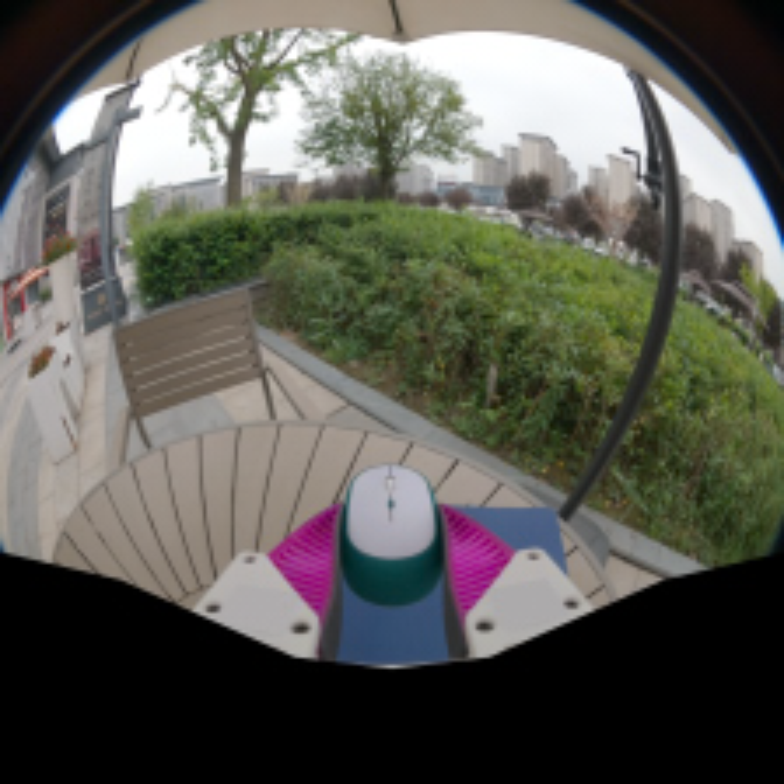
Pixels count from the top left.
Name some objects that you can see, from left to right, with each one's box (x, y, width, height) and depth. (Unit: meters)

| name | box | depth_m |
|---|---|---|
| brown slatted chair | [108, 287, 210, 182] | 0.716 |
| green hedge | [133, 203, 238, 105] | 2.273 |
| blue mouse pad | [336, 508, 231, 157] | 0.216 |

